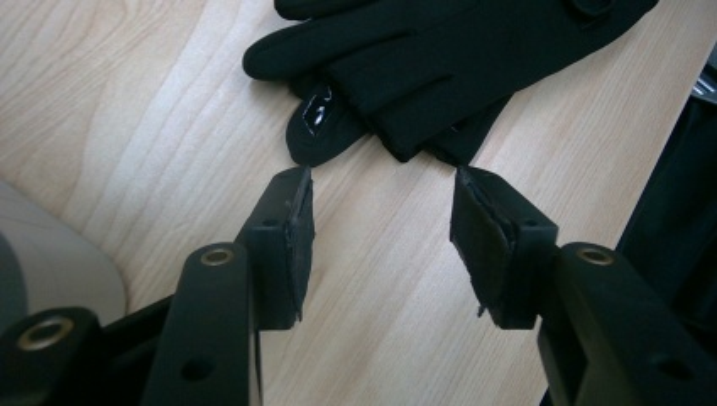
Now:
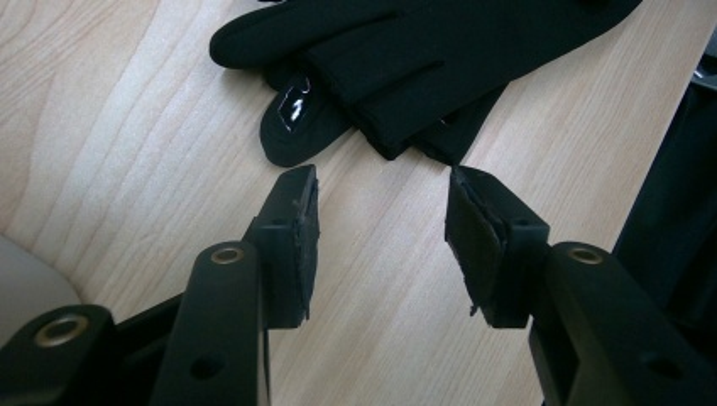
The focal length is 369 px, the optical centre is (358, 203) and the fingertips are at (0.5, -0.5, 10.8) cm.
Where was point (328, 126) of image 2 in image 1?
[347, 130]
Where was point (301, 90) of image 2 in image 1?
[324, 98]
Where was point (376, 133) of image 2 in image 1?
[389, 140]
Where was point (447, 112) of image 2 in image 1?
[456, 120]
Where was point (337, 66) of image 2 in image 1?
[355, 80]
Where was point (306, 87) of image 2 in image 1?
[328, 95]
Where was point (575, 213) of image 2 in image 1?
[577, 217]
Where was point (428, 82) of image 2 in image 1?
[439, 92]
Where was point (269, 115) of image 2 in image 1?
[294, 120]
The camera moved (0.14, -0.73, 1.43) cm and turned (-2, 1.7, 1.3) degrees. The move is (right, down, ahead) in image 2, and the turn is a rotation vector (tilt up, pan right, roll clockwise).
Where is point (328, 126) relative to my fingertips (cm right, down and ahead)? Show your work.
Match in image 1: (347, 130)
Lens distortion: small, but the shift is too small to rely on once the turn is undone
Estimated depth ≈ 15.8 cm
Right of the camera = (x - centre x) * depth / focal length = (328 - 358) * 15.8 / 369 = -1.3 cm
Down from the camera = (y - centre y) * depth / focal length = (126 - 203) * 15.8 / 369 = -3.3 cm
From the fingertips = (right, down, depth) - fingertips = (-1.3, -3.3, 15.8) - (0.5, -0.5, 10.8) = (-1.8, -2.8, 5.0) cm
Would the fingertips close on that exact spot? no
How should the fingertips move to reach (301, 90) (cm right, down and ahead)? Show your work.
Match in image 1: (324, 98)
Lens distortion: small
Corrected for the turn = (324, 98) rotated by (2, -1.7, -1.3) degrees = (310, 84)
Disparity in x = 310 - 301 = 9 px, too small to triangulate
Estimated depth ≈ 15.6 cm
Right of the camera = (x - centre x) * depth / focal length = (301 - 358) * 15.6 / 369 = -2.4 cm
Down from the camera = (y - centre y) * depth / focal length = (90 - 203) * 15.6 / 369 = -4.8 cm
From the fingertips = (right, down, depth) - fingertips = (-2.4, -4.8, 15.6) - (0.5, -0.5, 10.8) = (-2.9, -4.3, 4.8) cm
Would the fingertips close on that exact spot? no
